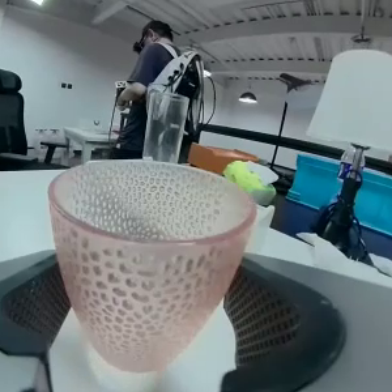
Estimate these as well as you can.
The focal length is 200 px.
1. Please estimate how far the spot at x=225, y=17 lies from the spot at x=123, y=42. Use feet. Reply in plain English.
About 7.0 ft.
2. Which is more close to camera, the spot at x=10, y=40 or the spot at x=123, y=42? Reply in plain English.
The spot at x=10, y=40 is nearer.
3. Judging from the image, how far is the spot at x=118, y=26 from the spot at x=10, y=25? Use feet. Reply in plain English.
Around 7.0 ft, point to point.
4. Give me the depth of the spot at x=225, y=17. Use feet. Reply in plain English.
Its depth is about 9.0 ft.
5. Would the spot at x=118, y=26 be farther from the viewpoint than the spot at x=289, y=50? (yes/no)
no
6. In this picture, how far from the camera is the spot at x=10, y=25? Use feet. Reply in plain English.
Maybe 4.9 ft.
